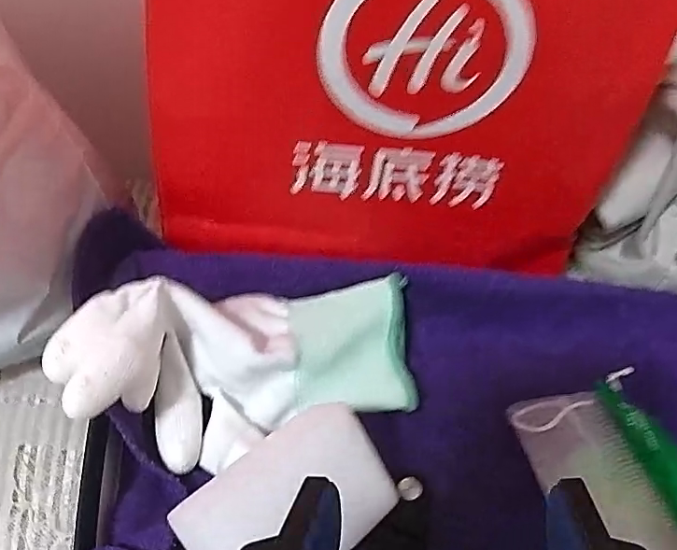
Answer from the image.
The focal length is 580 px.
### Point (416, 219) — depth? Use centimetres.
28.3 cm

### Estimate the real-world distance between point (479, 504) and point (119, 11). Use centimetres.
33.1 cm

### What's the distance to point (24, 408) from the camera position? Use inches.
10.0 in

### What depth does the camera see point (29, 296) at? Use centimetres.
24.2 cm

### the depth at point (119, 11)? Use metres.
0.295 m

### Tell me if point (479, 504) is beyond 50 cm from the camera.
no

